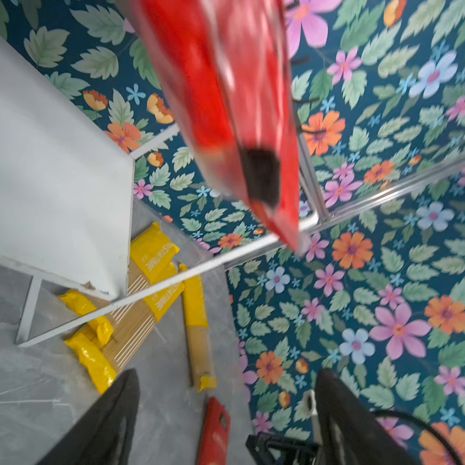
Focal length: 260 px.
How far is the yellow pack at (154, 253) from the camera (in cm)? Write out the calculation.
Physical size: about 9.0 cm
Edges: (139, 235), (167, 268)
Apparent size = sqrt((167 - 139)^2 + (268 - 235)^2) = 43 px
Depth = focal length * physical size / apparent size = 260 * 9.0 / 43 = 54.4 cm
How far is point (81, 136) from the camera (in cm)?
28.8
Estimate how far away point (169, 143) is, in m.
0.567
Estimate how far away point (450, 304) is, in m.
0.673
